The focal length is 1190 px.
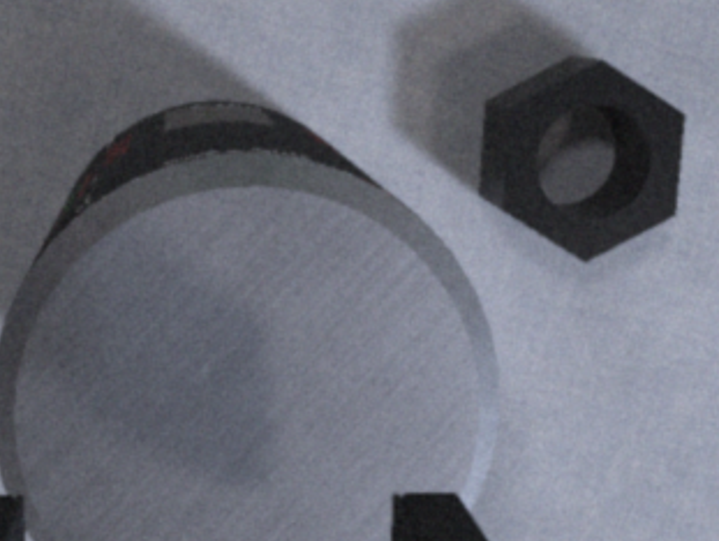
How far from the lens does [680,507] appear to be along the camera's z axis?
0.31m

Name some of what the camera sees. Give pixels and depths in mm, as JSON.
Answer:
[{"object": "can", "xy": [236, 380], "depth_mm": 168}, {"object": "nut", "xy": [629, 176], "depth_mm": 275}]

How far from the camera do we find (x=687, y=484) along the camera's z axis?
1.005 ft

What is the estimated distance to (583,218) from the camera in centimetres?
26.6

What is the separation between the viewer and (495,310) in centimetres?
28.9

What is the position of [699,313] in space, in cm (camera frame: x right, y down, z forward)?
(8.0, 1.0, 29.7)

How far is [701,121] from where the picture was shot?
0.29 metres

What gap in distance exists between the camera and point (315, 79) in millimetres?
271

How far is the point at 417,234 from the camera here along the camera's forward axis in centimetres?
17.0

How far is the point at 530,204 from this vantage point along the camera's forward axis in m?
0.26
